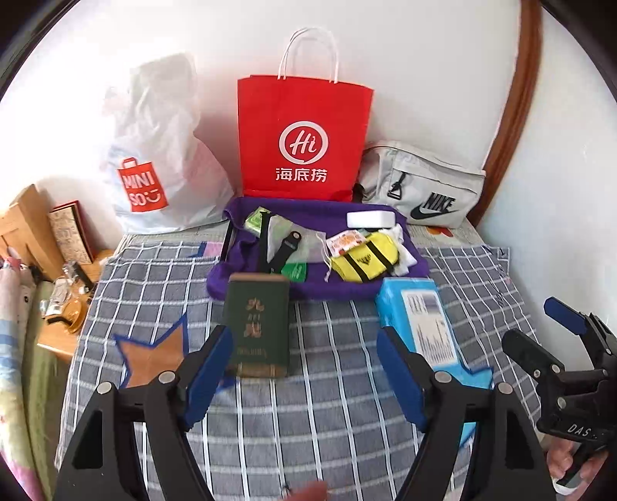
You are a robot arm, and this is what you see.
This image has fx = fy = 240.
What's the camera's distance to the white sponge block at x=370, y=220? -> About 40.4 centimetres from the camera.
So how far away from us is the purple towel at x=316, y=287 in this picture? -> Looks like 33.1 centimetres.
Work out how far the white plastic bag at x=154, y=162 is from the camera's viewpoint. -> It's roughly 27.4 centimetres from the lens.
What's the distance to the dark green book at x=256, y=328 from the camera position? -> 25.0 centimetres or so.
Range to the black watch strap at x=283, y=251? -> Close to 38.9 centimetres.
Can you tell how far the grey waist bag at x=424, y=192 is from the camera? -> Somewhere near 44.9 centimetres.
